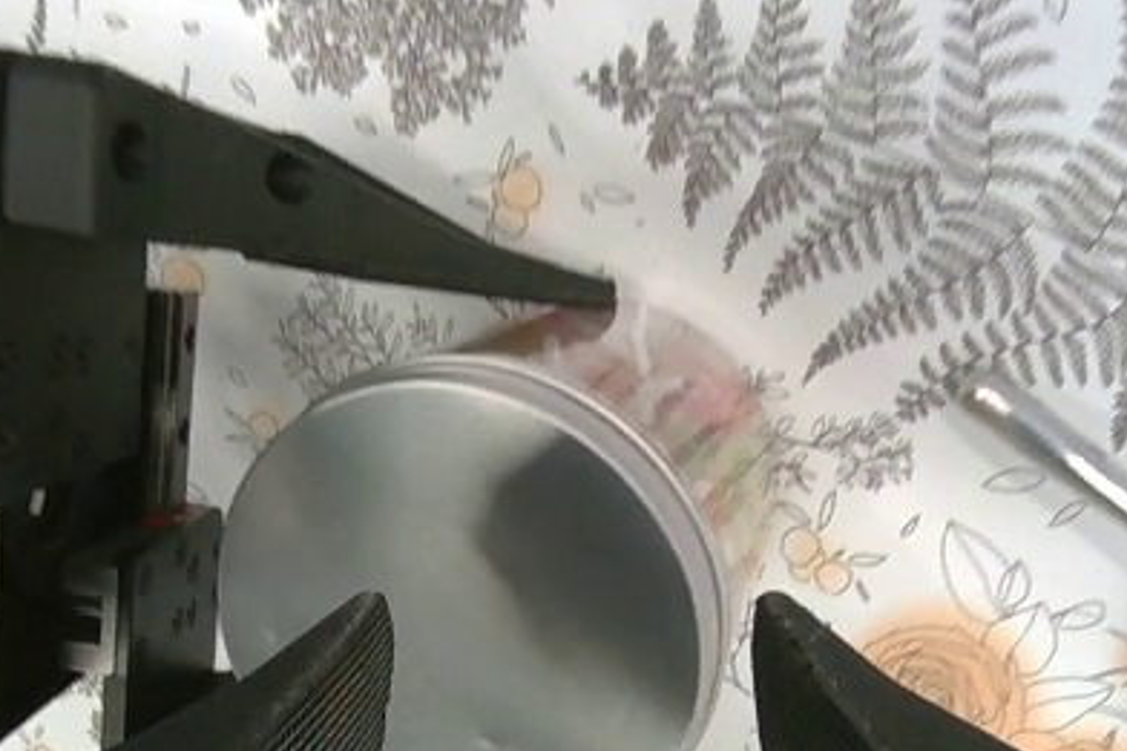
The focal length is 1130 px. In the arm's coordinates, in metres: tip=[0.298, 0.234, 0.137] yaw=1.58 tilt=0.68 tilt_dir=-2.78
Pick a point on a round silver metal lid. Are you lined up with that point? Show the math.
Round silver metal lid: pixel (458, 487)
Going straight down, the gripper lands at: (606, 568)
Gap right in the picture ≈ -0.023 m
Gap up in the picture ≈ 0.010 m
Picture right, in the arm's axes = (cos(yaw), sin(yaw)) = (cos(1.58), sin(1.58)) = (-0.009, 1.000)
Picture up, in the arm's axes = (-sin(yaw), cos(yaw)) = (-1.000, -0.009)
Move = gap right · picture right + gap up · picture up = -0.023 · (-0.009, 1.000) + 0.010 · (-1.000, -0.009) = (-0.010, -0.023) m
Target = tip + move = (0.298, 0.234) + (-0.010, -0.023) = (0.288, 0.211) m
Length of the move = √((-0.010)² + (-0.023)²) = 0.025 m
Lined up (within 0.02 m)? 0.025 ≥ 0.02, so no
